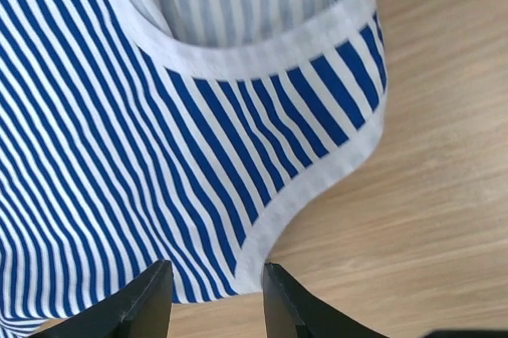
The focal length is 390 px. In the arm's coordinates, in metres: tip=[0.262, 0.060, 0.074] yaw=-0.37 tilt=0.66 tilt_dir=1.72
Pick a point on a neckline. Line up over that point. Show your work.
Neckline: at (282, 52)
Going straight down, the gripper lands at: (257, 226)
Offset right in the image ≈ 0.012 m
Offset up in the image ≈ 0.080 m
Image right, in the arm's axes = (cos(yaw), sin(yaw)) = (cos(-0.37), sin(-0.37)) = (0.932, -0.362)
Image up, in the arm's axes = (-sin(yaw), cos(yaw)) = (0.362, 0.932)
Move = offset right × image right + offset up × image up = 0.012 × (0.932, -0.362) + 0.080 × (0.362, 0.932) = (0.040, 0.070) m
Goal = tip + move = (0.262, 0.060) + (0.040, 0.070) = (0.302, 0.130) m
Distance to move = √(0.040² + 0.070²) = 0.081 m
Lined up already (within 0.02 m)? 0.081 ≥ 0.02, so no
